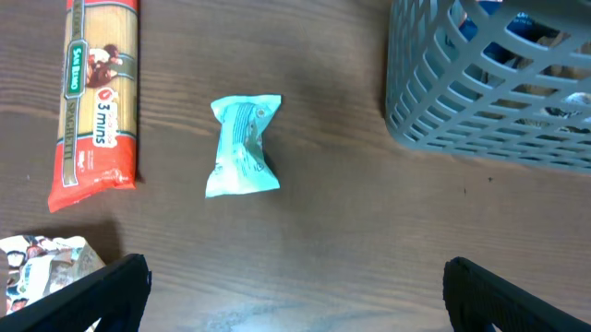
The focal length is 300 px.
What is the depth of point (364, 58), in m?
0.414
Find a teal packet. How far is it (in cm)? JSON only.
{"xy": [241, 175], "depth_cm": 31.9}
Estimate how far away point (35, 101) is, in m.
0.371
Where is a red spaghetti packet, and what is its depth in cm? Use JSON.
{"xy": [97, 130], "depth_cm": 33.2}
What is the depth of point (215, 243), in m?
0.338
